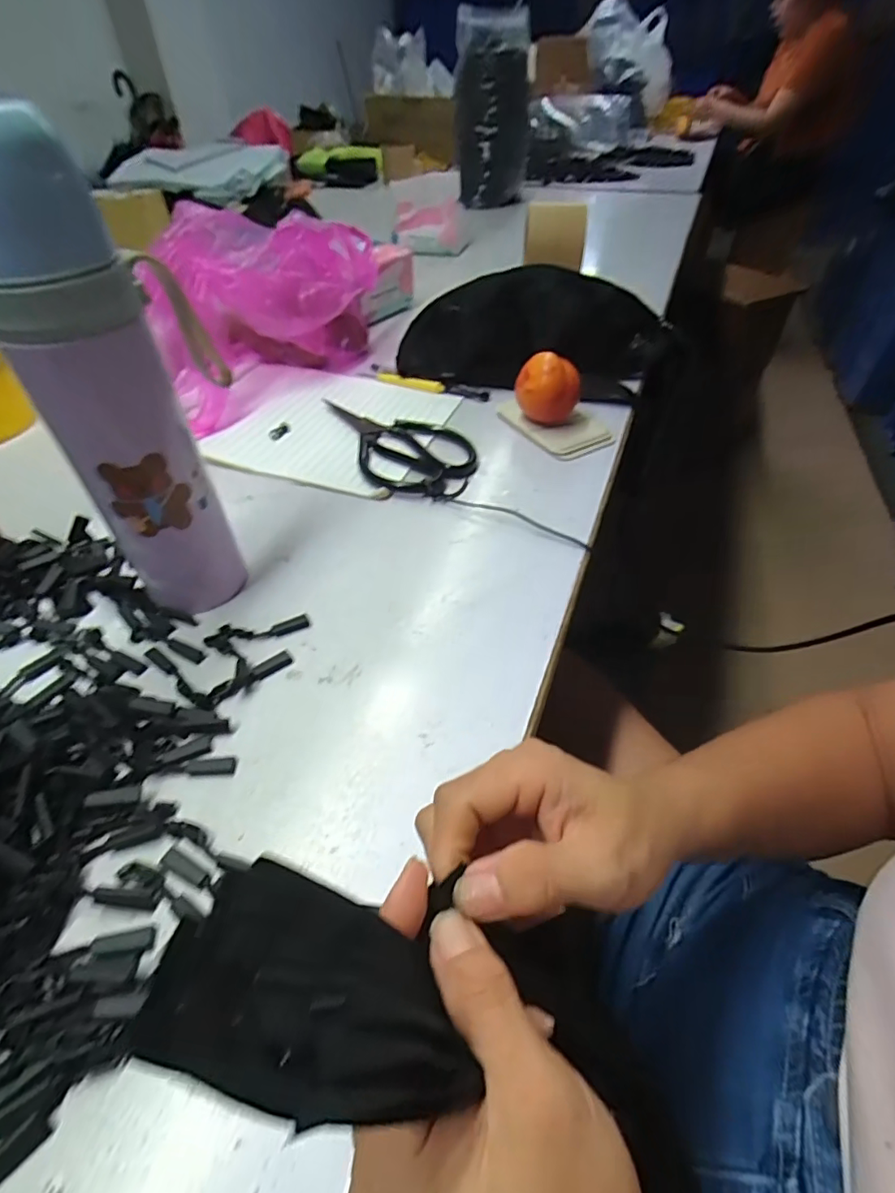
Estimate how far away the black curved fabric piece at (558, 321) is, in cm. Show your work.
Endpoints: (415, 316), (674, 343)
Actual size ≈ 27.2 cm
Size in the image = sqrt((674 - 415)^2 + (343 - 316)^2) = 260 px
Focal length ≈ 530 px
Depth = focal length * actual size / size in the image = 530 * 27.2 / 260 = 55.4 cm
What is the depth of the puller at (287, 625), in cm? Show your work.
Endpoints: (269, 634), (309, 619)
Actual size ≈ 2.7 cm
Size in the image = sqrt((309 - 269)^2 + (634 - 619)^2) = 43 px
Depth = focal length * actual size / size in the image = 530 * 2.7 / 43 = 33.3 cm
